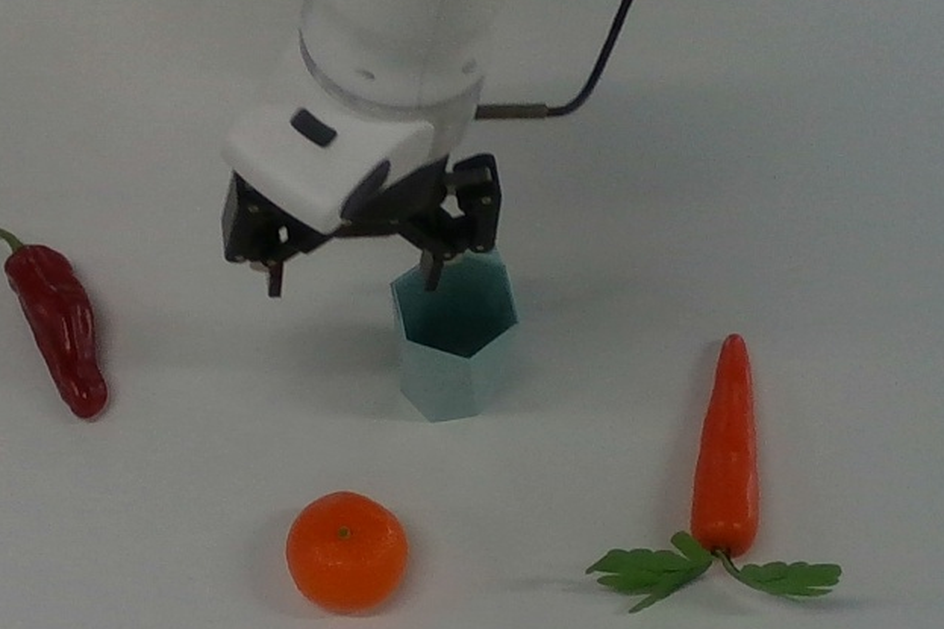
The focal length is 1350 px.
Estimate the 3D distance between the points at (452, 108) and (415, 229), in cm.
13.2
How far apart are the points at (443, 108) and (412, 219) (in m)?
0.130
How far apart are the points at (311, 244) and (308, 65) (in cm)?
14.4
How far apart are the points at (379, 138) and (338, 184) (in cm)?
2.7
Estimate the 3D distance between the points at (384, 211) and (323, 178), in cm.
8.6
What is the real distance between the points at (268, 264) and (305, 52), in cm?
17.2
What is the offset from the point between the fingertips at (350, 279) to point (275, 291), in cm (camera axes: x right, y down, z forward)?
-4.4, 1.0, -1.9
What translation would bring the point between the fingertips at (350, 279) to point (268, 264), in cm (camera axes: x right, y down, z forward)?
-4.4, -0.1, -5.2
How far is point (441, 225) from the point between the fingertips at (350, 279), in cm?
6.9
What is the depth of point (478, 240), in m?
0.762
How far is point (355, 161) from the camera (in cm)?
59.8
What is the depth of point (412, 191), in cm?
67.0
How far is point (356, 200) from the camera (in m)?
0.613
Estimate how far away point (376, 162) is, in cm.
60.1
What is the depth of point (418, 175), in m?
0.660
